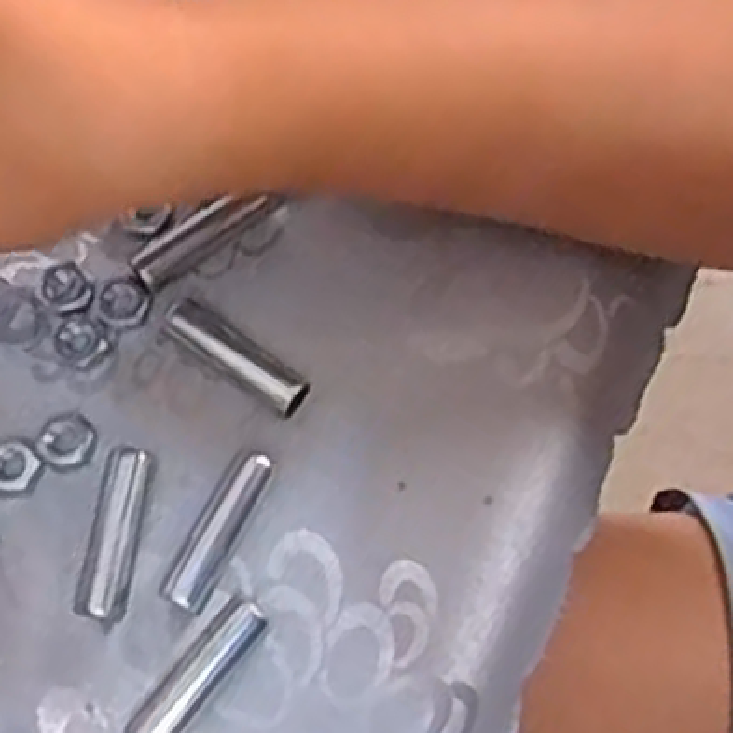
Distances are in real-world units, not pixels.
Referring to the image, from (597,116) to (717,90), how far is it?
2.9 centimetres

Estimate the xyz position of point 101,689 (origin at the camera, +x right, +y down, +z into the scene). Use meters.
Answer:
(-0.061, 0.074, 0.269)

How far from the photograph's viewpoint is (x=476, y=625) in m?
0.276

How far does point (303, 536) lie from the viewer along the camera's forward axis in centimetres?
27.9

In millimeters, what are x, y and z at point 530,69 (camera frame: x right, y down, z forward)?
(36, -64, 248)

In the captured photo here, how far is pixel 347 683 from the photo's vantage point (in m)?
0.269

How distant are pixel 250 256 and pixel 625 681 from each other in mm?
170

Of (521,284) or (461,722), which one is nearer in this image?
(461,722)

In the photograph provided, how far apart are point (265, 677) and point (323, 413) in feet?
0.212

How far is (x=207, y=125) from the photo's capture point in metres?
0.230

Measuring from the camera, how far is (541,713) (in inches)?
13.48

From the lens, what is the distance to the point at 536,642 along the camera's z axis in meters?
0.291

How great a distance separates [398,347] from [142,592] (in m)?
0.087

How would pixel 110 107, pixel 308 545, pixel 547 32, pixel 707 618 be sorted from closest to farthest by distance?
1. pixel 110 107
2. pixel 547 32
3. pixel 308 545
4. pixel 707 618

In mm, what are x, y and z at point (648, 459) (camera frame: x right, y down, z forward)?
(271, 89, 1114)

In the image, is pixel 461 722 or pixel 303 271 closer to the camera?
pixel 461 722

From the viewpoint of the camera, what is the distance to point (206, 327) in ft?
0.939

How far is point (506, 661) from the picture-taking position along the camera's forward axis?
282mm

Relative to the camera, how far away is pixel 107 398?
29.0cm

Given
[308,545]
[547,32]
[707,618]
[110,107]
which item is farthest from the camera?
[707,618]

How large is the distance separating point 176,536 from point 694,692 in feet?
0.564

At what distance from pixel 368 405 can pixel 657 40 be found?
0.111m

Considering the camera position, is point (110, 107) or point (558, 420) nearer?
point (110, 107)
